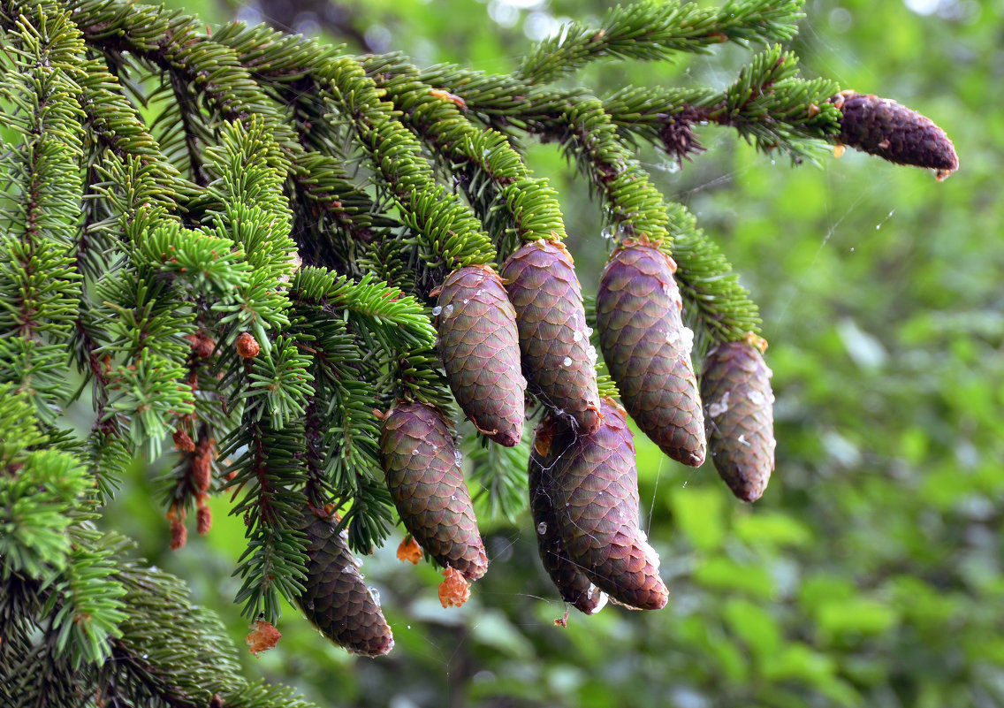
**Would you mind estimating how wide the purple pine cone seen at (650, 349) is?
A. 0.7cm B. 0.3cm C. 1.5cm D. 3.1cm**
D. 3.1cm

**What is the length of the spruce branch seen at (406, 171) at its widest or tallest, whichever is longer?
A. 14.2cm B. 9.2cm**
B. 9.2cm

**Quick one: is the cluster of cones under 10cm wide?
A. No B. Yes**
A. No

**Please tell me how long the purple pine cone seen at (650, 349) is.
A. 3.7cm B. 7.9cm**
B. 7.9cm

